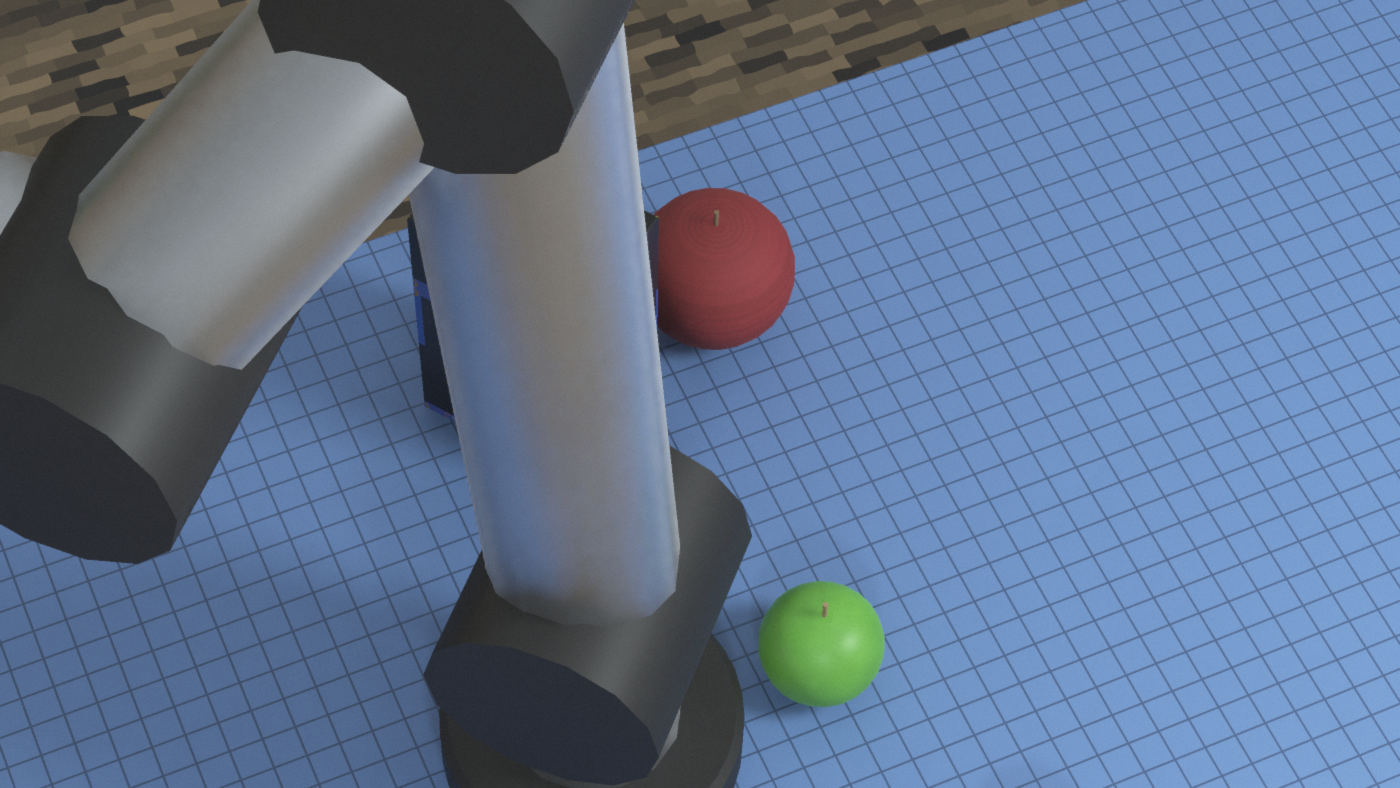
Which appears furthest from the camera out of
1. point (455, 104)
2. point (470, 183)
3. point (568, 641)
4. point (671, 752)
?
point (671, 752)

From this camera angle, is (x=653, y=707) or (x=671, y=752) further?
(x=671, y=752)

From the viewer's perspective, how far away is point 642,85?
113.87 inches

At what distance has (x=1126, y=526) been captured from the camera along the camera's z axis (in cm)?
155.7

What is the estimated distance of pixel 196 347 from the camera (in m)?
1.065

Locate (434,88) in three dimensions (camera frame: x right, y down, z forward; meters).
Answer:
(-0.085, -0.098, 1.001)

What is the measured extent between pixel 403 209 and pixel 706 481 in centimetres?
148.9

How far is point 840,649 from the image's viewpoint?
57.36 inches

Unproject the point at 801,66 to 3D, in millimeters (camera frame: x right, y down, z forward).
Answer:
(94, -304, 2909)

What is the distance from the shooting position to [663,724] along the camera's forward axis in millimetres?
1330

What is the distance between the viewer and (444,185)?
1075mm

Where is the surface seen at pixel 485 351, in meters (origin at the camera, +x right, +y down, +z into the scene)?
(-0.079, -0.016, 1.153)

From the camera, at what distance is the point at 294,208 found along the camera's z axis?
3.387 feet

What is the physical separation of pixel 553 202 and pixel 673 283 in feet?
1.575

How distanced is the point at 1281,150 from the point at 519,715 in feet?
1.921

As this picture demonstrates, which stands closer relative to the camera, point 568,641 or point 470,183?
point 470,183

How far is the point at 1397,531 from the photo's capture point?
1.559m

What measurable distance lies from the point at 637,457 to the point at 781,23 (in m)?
1.751

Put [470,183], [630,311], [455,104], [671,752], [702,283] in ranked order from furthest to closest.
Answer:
[702,283] → [671,752] → [630,311] → [470,183] → [455,104]

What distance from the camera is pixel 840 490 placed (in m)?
1.565

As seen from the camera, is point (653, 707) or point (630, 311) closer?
point (630, 311)

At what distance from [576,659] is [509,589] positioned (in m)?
0.041

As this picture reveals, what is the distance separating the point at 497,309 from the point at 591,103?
0.107 meters
